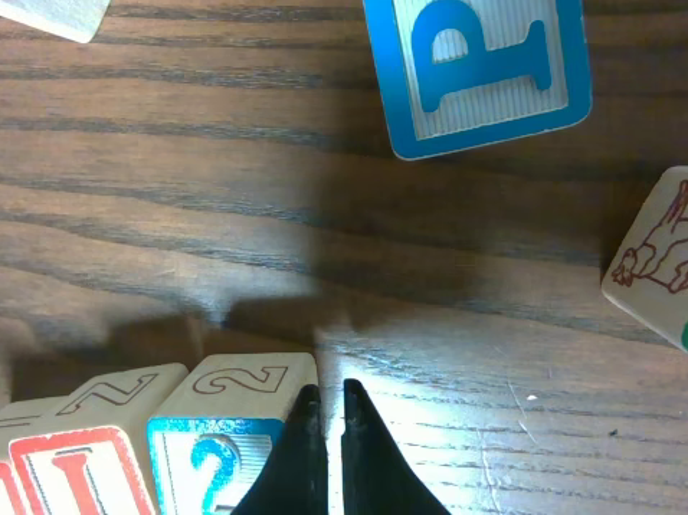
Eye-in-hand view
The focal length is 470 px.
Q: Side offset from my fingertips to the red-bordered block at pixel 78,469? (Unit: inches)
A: left 2.0
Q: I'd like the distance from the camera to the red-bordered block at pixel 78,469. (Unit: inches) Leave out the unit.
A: 3.8
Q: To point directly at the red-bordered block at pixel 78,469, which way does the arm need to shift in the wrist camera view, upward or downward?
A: down
